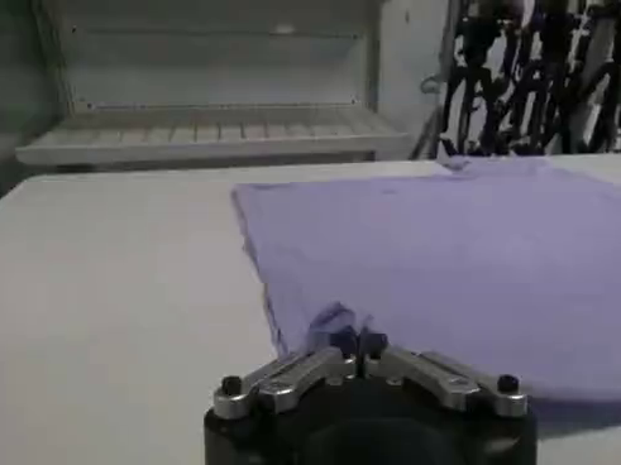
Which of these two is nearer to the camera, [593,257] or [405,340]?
[405,340]

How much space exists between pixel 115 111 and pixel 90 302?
1.05m

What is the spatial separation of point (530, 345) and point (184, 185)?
0.46 meters

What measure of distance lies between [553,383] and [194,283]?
286mm

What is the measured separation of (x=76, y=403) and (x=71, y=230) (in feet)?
0.83

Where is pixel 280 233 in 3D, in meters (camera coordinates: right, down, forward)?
(-0.032, 0.001, 0.452)

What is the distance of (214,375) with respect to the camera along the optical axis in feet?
0.90

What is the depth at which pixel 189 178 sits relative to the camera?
0.59 metres

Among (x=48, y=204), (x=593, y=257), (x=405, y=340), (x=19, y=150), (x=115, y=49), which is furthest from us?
(x=115, y=49)

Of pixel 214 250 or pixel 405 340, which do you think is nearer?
pixel 405 340

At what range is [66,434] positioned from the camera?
0.23m

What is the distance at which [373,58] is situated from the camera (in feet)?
4.31

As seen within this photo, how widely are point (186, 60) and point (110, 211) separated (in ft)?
2.90

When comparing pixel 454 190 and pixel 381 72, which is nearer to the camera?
pixel 454 190

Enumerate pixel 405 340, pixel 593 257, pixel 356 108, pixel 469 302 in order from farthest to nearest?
pixel 356 108, pixel 593 257, pixel 469 302, pixel 405 340

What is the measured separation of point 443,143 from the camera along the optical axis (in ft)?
4.43

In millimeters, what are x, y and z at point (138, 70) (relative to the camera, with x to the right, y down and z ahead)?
(-491, -466, 1223)

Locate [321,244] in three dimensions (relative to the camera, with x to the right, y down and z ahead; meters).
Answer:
(0.012, 0.012, 0.431)

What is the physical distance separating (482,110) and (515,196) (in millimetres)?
732

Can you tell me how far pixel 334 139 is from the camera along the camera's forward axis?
104.3 cm

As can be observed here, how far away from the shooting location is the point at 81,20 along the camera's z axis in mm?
1148

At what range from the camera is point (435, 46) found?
4.447ft

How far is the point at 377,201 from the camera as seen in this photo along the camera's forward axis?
1.738ft
